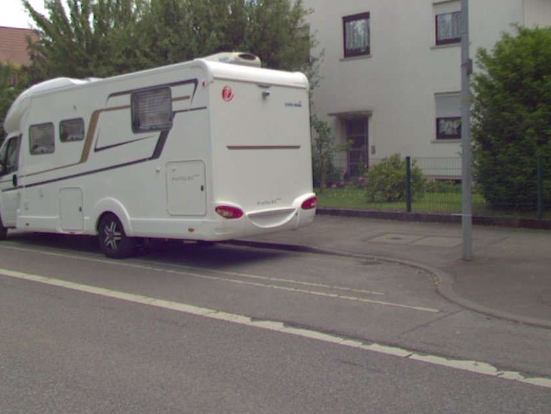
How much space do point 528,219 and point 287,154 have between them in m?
4.51

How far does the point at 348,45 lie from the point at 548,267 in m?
15.5

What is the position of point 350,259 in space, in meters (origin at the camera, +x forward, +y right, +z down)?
(9.92, 1.09, 0.74)

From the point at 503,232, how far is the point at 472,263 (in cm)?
252

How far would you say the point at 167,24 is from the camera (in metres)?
17.9

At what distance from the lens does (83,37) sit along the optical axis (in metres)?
19.6

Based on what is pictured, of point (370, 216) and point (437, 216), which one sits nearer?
point (437, 216)

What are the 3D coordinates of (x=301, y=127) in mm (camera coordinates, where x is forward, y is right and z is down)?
(10197, 408, -1198)

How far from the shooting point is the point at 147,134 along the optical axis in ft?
31.0

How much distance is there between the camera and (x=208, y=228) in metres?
8.81

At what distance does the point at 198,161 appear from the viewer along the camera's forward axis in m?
8.84

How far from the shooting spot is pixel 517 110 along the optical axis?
12001 mm

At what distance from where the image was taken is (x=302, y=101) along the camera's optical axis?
10205 millimetres

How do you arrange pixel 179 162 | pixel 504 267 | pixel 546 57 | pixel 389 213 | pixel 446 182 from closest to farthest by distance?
1. pixel 504 267
2. pixel 179 162
3. pixel 546 57
4. pixel 389 213
5. pixel 446 182

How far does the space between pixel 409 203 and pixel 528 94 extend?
9.56ft

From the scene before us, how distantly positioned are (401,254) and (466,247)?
3.27ft

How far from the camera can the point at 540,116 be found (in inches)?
465

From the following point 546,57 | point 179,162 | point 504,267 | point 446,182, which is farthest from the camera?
point 446,182

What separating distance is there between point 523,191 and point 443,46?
8.82 m

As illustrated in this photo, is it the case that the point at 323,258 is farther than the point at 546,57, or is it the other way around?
the point at 546,57

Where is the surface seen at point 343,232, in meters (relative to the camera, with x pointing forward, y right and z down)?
(12.09, 1.22, 0.43)

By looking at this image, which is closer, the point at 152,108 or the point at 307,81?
the point at 152,108

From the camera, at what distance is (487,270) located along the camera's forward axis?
8.41 metres
